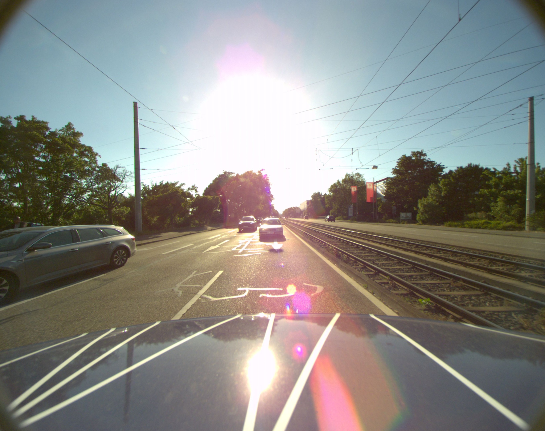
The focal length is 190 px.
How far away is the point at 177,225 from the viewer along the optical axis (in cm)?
2889

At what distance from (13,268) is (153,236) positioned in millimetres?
13095

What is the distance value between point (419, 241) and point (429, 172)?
31.5 metres

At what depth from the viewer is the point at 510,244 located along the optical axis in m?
10.9

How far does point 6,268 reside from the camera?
3.75 metres

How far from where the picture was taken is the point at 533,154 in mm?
16315

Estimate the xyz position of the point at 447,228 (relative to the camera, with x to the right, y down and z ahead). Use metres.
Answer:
(19.76, 1.23, 21.74)

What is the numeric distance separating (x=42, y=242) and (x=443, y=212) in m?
36.9

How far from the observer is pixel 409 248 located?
9966mm

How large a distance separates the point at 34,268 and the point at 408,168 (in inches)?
1848

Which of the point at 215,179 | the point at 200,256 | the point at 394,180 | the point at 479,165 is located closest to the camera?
the point at 200,256

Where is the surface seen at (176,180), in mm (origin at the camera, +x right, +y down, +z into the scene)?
(-24067, -9223, 47706)

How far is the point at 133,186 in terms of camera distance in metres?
14.5

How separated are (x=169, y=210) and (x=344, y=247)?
19.8m

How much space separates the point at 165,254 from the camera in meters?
9.03

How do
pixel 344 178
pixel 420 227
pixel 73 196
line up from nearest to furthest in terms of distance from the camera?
pixel 73 196 < pixel 420 227 < pixel 344 178

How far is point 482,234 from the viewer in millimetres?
16693

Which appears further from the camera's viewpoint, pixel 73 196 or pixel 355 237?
pixel 73 196

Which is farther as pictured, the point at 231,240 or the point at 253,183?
the point at 253,183

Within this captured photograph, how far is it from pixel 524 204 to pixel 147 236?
36640mm

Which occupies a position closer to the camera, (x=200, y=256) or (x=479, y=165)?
(x=200, y=256)

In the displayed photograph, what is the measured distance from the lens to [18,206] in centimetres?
1635

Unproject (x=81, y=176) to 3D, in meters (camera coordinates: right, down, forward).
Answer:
(-14.00, -3.01, 13.94)
